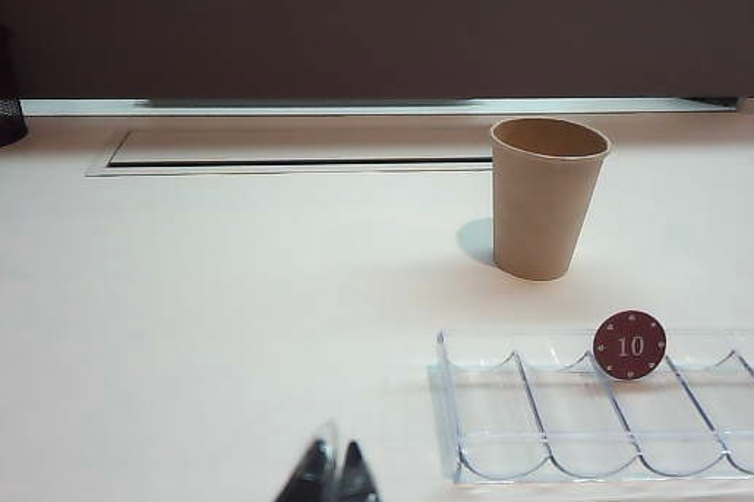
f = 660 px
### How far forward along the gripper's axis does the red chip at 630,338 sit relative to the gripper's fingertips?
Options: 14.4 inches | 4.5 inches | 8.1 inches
8.1 inches

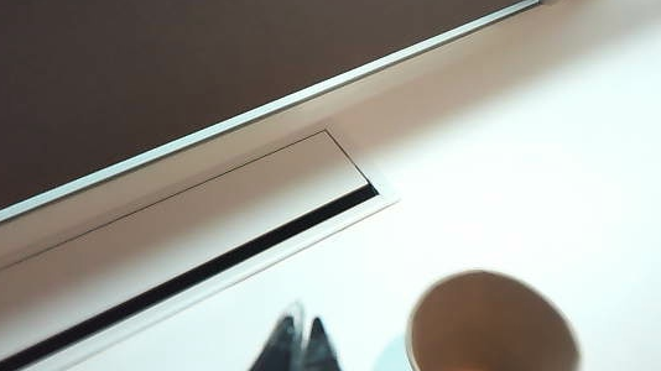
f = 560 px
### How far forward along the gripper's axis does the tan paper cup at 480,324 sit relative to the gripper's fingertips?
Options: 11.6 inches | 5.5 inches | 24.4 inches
5.5 inches

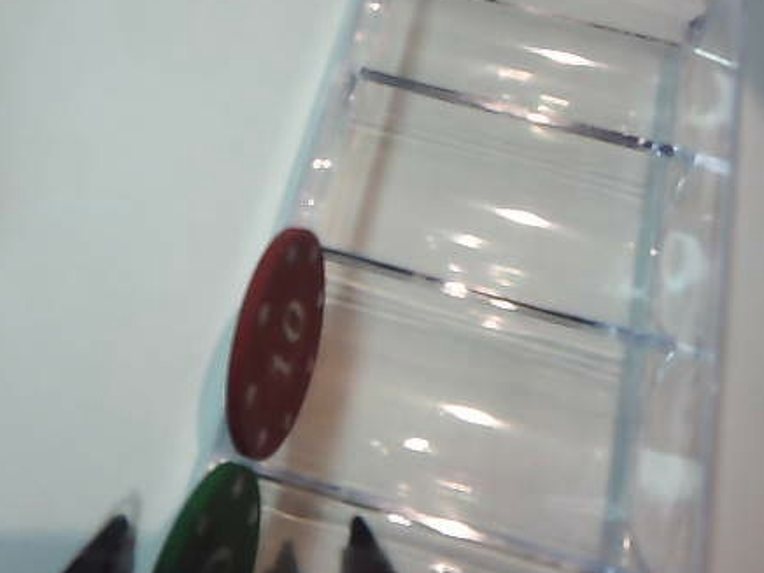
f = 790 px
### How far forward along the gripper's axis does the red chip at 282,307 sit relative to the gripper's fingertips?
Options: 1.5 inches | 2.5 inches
1.5 inches

